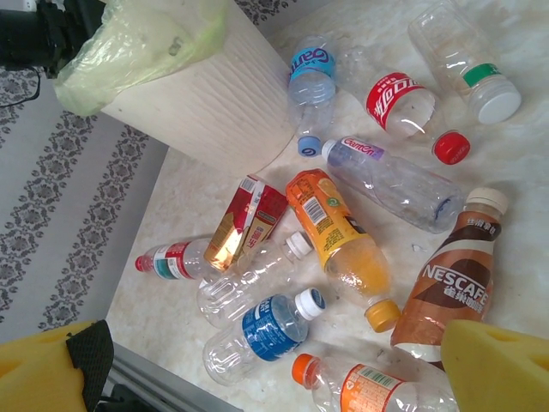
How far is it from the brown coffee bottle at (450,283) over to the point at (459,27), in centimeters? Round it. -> approx. 29 cm
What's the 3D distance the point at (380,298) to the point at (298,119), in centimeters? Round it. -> approx. 28 cm
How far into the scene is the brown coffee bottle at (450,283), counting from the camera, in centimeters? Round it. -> approx. 26 cm
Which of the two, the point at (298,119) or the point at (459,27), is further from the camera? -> the point at (298,119)
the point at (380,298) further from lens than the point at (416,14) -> no
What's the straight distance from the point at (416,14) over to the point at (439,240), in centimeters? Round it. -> approx. 35 cm
